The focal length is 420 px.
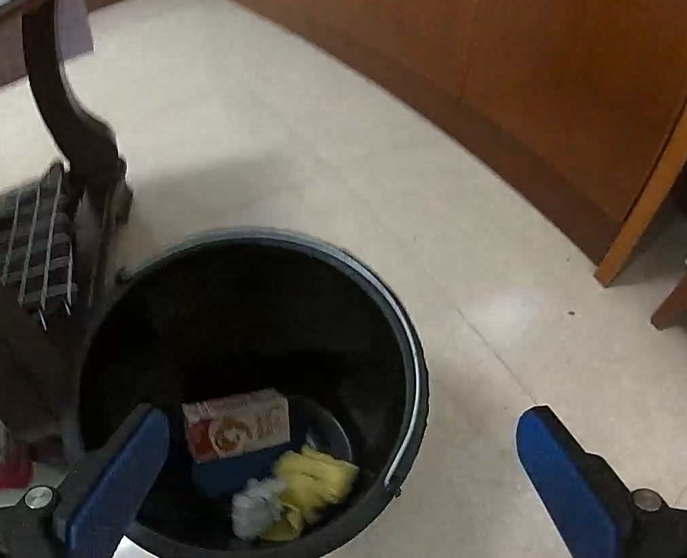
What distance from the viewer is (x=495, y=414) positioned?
1.518 ft

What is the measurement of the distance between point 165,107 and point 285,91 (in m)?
0.31

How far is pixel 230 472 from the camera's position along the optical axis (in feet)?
1.28

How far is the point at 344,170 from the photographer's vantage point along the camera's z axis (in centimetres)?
74.1

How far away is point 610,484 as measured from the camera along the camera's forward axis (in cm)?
6.6

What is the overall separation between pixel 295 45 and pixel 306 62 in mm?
157

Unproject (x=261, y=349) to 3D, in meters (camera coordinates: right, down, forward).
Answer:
(-0.081, 0.069, 0.406)

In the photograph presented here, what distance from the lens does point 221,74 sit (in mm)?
1029

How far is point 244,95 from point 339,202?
0.48 meters

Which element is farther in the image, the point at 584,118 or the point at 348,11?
the point at 348,11

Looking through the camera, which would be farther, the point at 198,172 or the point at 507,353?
the point at 198,172

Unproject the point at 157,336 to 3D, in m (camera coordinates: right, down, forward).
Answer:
(-0.156, 0.047, 0.323)

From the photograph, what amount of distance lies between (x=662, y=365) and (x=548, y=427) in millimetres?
605

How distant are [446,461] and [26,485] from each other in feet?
1.54

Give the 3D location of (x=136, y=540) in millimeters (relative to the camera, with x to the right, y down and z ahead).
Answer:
(-112, 141, 173)

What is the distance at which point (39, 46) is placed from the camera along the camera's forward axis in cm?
40.8

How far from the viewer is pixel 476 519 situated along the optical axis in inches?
15.13

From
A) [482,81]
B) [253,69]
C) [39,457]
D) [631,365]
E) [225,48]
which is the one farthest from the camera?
[225,48]

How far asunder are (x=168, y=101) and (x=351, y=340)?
35.92 inches

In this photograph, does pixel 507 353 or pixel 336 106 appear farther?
pixel 336 106

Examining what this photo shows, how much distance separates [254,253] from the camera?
0.32 meters

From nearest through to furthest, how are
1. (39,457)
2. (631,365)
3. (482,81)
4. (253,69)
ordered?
(39,457), (631,365), (482,81), (253,69)

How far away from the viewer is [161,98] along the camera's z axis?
956 millimetres
